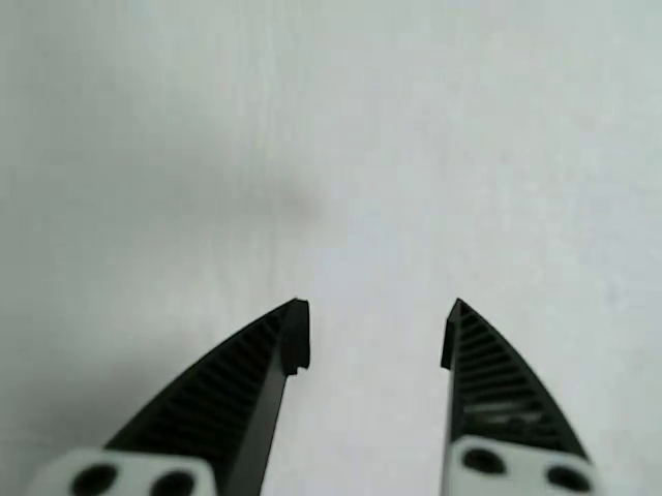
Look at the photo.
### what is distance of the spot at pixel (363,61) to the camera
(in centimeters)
Somewhere near 18.2 centimetres.

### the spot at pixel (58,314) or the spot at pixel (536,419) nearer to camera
The closer one is the spot at pixel (536,419).

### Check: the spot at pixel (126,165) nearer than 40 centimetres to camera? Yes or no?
Yes.

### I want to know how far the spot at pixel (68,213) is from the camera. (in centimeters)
Approximately 18.9 centimetres.

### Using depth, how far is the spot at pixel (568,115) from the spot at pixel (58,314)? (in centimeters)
Approximately 21.6 centimetres.

